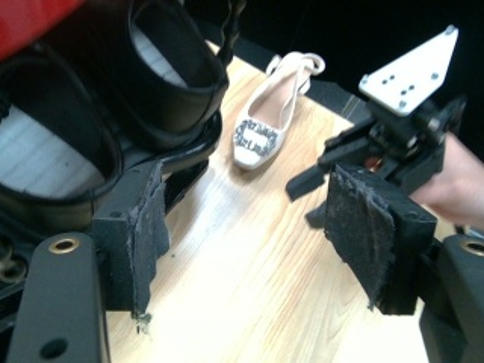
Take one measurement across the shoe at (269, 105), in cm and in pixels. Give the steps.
True size ≈ 6.9 cm
Edge pixels: (252, 96), (291, 118)
Apparent size = sqrt((291 - 252)^2 + (118 - 96)^2) = 45 px
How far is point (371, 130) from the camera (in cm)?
30.4
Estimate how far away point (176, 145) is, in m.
0.32
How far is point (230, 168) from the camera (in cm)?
46.4
